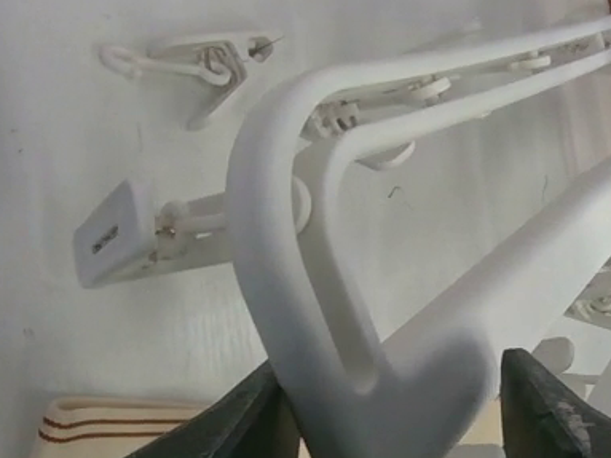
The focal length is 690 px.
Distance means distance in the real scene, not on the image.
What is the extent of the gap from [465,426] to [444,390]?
1.1 centimetres

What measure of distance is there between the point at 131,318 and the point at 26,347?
32 millimetres

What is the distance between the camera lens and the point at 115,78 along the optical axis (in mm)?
233

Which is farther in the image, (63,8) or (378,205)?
(378,205)

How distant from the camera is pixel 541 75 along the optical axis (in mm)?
196

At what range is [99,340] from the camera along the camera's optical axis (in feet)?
0.715

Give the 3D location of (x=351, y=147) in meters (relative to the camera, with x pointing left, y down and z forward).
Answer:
(-0.009, -0.015, 0.127)

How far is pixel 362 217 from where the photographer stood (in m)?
0.298

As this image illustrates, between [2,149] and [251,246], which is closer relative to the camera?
[251,246]

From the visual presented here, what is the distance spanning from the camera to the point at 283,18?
0.927 feet

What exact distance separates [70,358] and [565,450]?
0.165m

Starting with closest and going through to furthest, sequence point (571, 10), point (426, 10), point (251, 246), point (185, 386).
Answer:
point (251, 246)
point (185, 386)
point (426, 10)
point (571, 10)

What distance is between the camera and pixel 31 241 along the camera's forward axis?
210 millimetres

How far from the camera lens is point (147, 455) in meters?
0.092

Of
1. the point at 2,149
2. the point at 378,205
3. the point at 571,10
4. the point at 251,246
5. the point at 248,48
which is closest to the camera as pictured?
the point at 251,246

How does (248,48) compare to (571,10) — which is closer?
(248,48)

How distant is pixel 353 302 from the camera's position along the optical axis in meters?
0.119

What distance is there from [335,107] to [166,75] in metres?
0.126

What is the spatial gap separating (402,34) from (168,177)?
5.88 inches

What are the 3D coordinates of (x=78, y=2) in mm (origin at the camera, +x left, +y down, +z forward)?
(68, -69, 229)

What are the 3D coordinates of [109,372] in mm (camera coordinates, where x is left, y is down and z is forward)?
(59, 44, 218)

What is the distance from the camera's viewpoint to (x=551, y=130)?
0.416 m

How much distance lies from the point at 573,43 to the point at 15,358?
201mm
